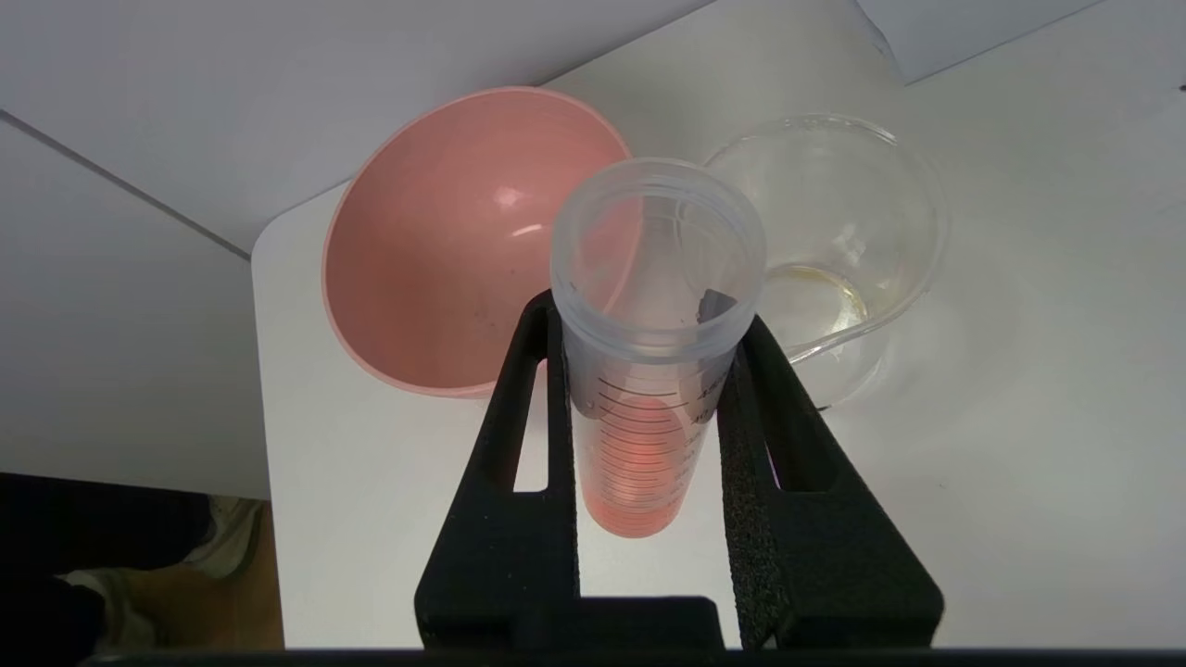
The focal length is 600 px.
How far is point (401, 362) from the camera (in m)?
0.27
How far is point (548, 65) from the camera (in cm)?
36.7
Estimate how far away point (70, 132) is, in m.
0.30
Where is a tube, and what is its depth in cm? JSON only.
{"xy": [638, 463], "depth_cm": 12.5}
